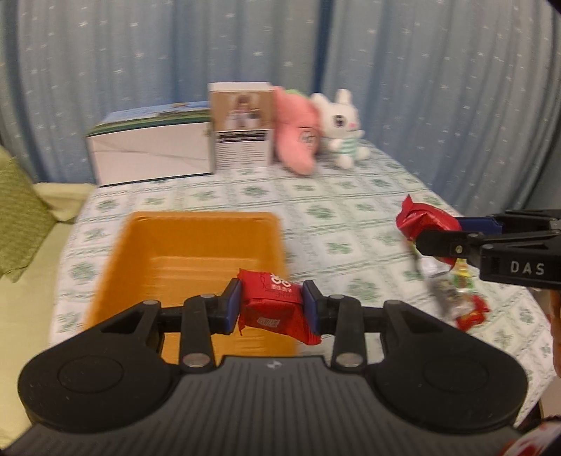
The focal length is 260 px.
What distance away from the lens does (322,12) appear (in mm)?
558

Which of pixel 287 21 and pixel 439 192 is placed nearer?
pixel 287 21

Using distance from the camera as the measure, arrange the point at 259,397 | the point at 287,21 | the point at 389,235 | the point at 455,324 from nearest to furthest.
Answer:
the point at 259,397, the point at 455,324, the point at 389,235, the point at 287,21

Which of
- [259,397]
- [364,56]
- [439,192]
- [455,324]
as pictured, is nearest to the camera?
[259,397]

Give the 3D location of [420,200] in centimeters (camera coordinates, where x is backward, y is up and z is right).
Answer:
(-53.6, 5.0, 34.1)

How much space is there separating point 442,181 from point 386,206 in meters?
0.728

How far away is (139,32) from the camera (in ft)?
1.889

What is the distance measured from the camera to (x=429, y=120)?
798mm

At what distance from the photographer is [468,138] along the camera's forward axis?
84.4 cm

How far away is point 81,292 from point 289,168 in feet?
1.613

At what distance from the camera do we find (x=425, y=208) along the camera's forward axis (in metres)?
0.173

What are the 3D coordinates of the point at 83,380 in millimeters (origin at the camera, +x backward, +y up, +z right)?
(-42, -39, -47)

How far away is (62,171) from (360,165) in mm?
1209

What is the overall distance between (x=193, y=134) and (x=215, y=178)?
10.5 centimetres

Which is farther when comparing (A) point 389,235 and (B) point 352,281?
(A) point 389,235

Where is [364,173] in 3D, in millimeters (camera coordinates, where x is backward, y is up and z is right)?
(-615, 121, 224)

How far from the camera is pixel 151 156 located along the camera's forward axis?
19.35 inches

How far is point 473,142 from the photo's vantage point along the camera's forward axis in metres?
0.850

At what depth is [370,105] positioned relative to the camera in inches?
30.55

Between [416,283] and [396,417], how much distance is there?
37.5 centimetres

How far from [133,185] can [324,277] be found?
0.429 metres

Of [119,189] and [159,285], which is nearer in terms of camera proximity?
[159,285]

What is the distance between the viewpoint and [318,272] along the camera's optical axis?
0.367m
